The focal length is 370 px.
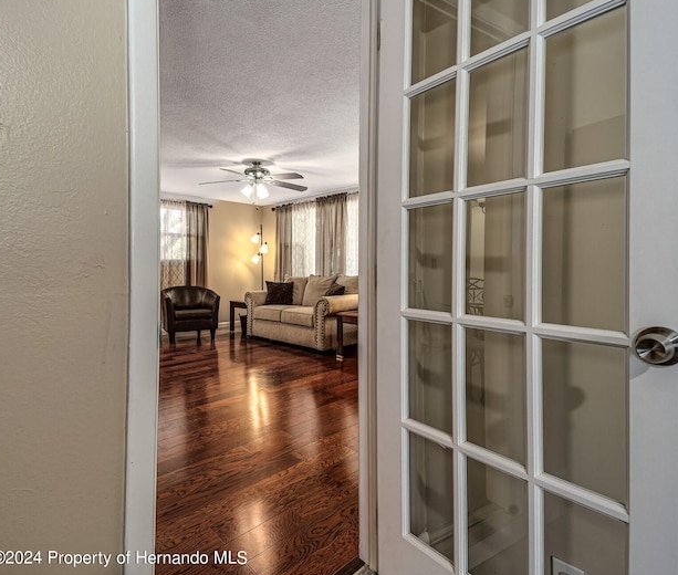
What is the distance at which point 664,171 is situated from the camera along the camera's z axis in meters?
0.66

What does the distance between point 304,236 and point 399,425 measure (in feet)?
19.3

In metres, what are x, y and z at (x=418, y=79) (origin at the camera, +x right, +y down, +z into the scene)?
(0.24, -0.63, 1.12)

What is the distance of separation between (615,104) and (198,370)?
3927 mm

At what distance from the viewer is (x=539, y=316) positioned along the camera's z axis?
2.79 feet

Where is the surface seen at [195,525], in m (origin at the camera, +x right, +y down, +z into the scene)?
(-0.58, 0.96, 1.52)

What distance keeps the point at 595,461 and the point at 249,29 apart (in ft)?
8.00

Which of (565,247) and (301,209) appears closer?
(565,247)

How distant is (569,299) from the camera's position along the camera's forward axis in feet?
2.68

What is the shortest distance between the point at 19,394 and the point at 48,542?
1.04ft

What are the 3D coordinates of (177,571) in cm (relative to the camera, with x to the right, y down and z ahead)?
(-55, 98, 130)

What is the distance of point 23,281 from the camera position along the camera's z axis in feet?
2.40

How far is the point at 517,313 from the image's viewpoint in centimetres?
90

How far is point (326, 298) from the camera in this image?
15.1ft

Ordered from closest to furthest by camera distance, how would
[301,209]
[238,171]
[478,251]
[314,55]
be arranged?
[478,251] → [314,55] → [238,171] → [301,209]

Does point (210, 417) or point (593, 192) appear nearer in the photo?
point (593, 192)

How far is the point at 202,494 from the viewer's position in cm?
173

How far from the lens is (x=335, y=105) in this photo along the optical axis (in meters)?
3.06

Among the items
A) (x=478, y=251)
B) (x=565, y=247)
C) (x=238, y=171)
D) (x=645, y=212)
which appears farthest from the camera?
(x=238, y=171)

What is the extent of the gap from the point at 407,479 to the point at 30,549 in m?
0.90

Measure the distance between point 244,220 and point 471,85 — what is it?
21.9 feet

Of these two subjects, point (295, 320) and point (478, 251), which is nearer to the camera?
point (478, 251)

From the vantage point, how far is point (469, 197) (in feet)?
3.23
